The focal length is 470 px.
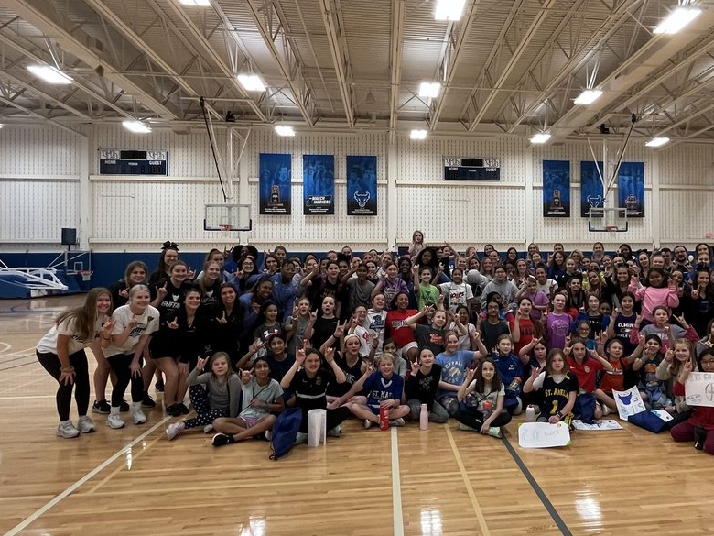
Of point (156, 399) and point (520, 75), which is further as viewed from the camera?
point (520, 75)

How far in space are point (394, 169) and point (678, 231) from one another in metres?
12.9

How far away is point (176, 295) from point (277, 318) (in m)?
1.28

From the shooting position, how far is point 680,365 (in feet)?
15.8

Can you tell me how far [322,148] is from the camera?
20.0 meters

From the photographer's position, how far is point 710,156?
763 inches

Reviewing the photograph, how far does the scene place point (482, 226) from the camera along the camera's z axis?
19.6m

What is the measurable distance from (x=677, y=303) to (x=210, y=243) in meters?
17.8

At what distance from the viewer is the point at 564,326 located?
5816 mm

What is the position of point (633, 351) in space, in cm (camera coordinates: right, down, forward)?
(352, 106, 559)

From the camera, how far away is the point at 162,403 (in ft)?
21.2

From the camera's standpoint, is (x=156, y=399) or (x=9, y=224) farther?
(x=9, y=224)

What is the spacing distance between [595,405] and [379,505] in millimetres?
2919

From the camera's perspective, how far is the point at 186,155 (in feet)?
67.0

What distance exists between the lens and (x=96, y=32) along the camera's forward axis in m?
13.8

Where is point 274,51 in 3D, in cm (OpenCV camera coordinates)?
(-186, -506, 1148)

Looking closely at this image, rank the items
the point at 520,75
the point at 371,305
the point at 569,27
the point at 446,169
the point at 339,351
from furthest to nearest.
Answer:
1. the point at 446,169
2. the point at 520,75
3. the point at 569,27
4. the point at 371,305
5. the point at 339,351

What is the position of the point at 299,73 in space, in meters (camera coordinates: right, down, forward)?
(-1.61, -5.79, 14.52)

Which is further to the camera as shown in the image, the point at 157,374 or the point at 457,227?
the point at 457,227

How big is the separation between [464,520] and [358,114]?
18.3m

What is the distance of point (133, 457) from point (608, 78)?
1346 centimetres

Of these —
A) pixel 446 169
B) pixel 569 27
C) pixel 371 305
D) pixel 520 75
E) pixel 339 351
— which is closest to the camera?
pixel 339 351

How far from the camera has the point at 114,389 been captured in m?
5.78
